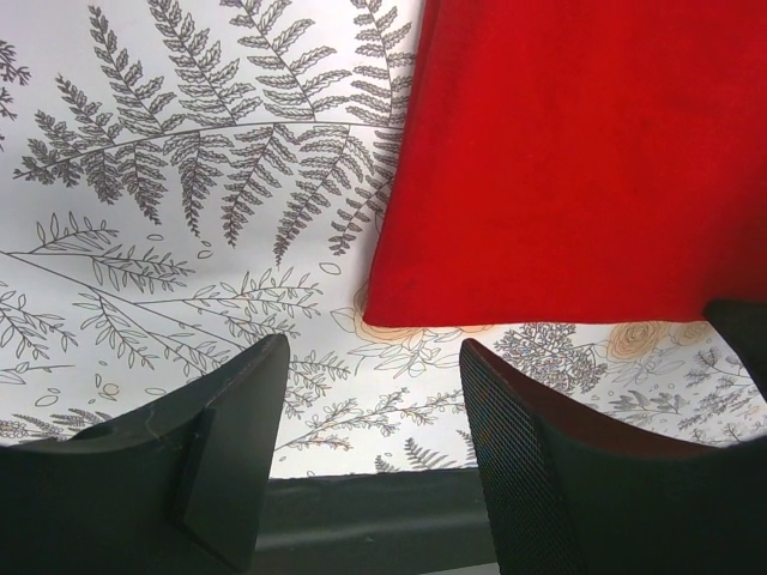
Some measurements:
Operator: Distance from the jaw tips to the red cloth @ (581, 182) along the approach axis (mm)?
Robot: ~63 millimeters
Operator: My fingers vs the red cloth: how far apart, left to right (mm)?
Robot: right: 79 millimeters
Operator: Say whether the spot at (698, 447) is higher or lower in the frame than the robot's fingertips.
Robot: lower
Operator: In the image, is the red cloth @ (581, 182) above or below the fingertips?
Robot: above
